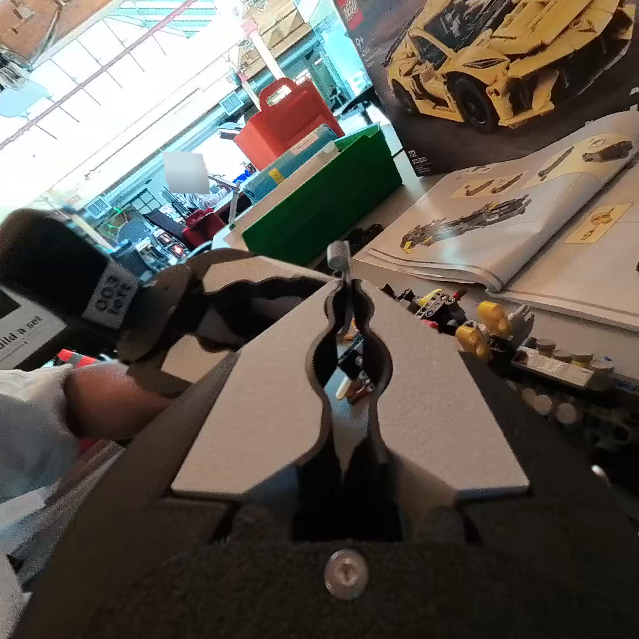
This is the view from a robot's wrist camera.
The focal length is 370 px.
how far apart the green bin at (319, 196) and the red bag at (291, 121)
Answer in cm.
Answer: That's roughly 97.8 cm.
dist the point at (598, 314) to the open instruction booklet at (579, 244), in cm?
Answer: That's roughly 7.3 cm.
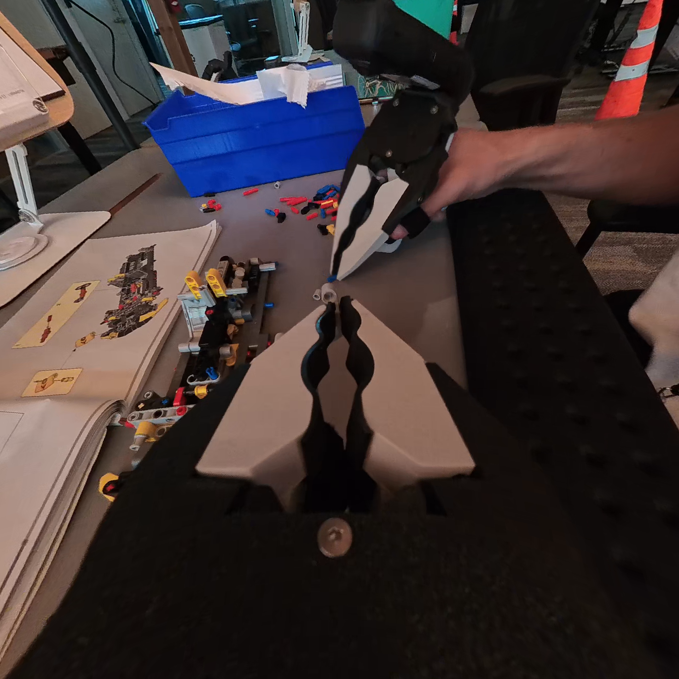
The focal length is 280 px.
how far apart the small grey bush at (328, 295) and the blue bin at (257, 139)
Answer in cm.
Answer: That's roughly 37.9 cm.
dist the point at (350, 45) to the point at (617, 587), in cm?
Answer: That's roughly 29.9 cm.
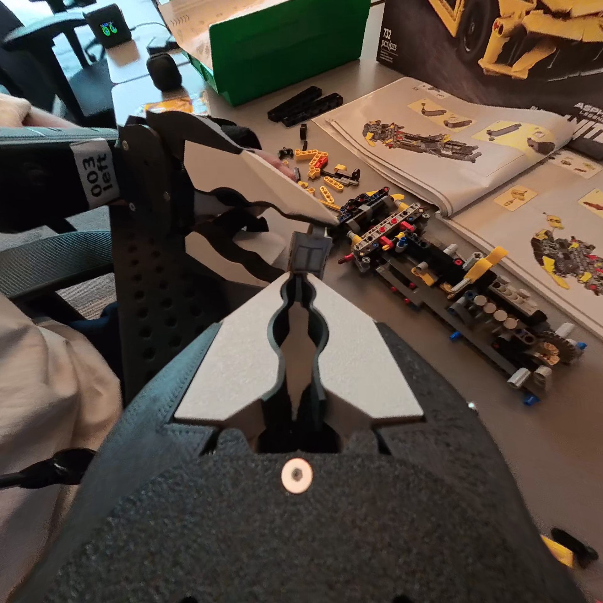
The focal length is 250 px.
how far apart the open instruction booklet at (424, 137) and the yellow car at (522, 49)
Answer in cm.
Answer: That's roughly 12.9 cm.
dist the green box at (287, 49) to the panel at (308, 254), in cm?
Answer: That's roughly 45.0 cm.
